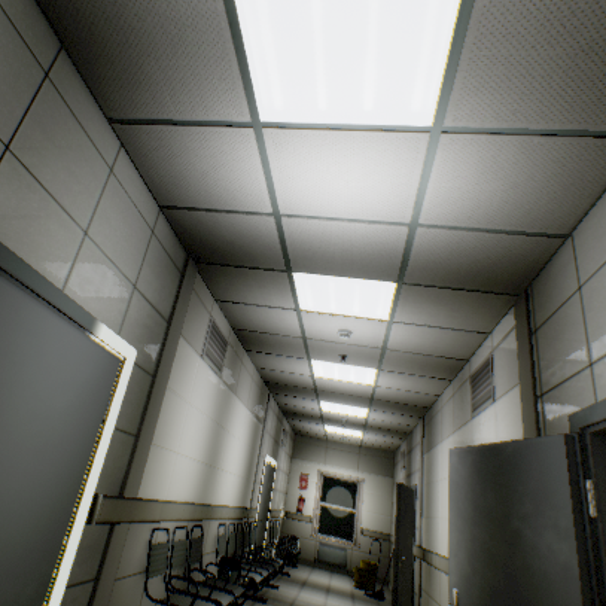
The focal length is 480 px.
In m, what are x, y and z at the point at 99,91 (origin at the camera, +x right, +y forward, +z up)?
(-1.21, 2.56, 1.25)

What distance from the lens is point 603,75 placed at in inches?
84.9

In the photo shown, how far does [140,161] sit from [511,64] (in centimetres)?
233

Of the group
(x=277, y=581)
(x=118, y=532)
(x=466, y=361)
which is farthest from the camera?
(x=277, y=581)

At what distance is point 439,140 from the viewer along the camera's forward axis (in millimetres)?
2653

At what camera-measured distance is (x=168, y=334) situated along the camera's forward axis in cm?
426

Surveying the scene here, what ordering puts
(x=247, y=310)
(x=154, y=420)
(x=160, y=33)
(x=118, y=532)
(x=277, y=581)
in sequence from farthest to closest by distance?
(x=277, y=581) > (x=247, y=310) > (x=154, y=420) > (x=118, y=532) > (x=160, y=33)

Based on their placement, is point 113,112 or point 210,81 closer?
point 210,81

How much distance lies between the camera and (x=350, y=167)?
2964mm

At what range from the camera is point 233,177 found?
3.22m

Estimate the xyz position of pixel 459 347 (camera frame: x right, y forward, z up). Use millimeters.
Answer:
(1733, 5797, -455)

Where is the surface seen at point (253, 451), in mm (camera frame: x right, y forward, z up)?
(-965, 9175, -2662)

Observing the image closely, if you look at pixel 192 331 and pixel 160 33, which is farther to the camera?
pixel 192 331

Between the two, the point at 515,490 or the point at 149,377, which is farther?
the point at 149,377

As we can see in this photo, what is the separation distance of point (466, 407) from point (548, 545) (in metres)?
3.12

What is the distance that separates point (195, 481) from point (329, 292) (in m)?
2.80

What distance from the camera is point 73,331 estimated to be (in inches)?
110

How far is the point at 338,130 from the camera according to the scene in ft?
8.73

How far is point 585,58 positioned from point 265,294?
3.61 metres

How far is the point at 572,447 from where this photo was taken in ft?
10.2

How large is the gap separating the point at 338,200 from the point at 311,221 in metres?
0.37

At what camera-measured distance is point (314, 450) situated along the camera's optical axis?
1559cm

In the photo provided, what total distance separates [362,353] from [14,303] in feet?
16.2
